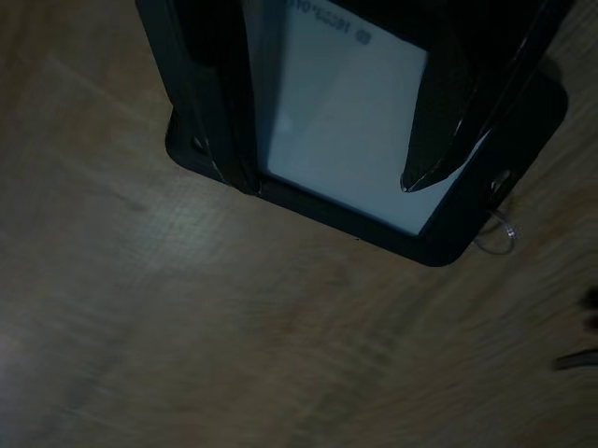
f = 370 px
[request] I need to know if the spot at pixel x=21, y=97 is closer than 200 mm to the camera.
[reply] yes
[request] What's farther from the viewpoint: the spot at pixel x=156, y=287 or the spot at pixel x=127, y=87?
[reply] the spot at pixel x=156, y=287
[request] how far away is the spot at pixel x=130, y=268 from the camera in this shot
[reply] about 140 mm
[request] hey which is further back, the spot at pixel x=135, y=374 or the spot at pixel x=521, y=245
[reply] the spot at pixel x=135, y=374
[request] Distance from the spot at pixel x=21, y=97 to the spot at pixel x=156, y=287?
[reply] about 76 mm
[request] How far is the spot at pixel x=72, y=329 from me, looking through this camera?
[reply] about 152 mm
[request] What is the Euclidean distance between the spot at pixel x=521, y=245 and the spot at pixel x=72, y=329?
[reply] about 183 mm
